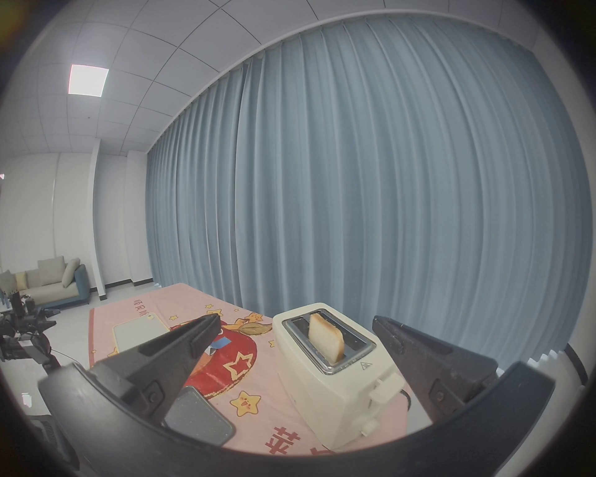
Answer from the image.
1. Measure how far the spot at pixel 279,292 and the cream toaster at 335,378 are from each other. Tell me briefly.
~42.0 inches
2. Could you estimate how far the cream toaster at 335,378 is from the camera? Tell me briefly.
6.0 inches, roughly.
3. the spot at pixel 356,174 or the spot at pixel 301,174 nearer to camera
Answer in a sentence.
The spot at pixel 356,174 is closest.
